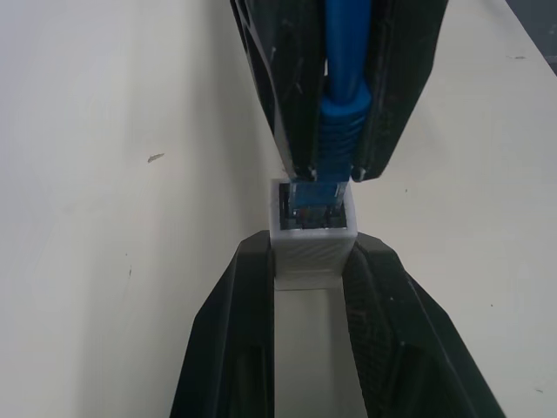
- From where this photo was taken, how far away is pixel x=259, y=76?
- 61 millimeters
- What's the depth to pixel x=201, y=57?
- 160 millimeters
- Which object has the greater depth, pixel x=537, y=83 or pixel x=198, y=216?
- pixel x=537, y=83
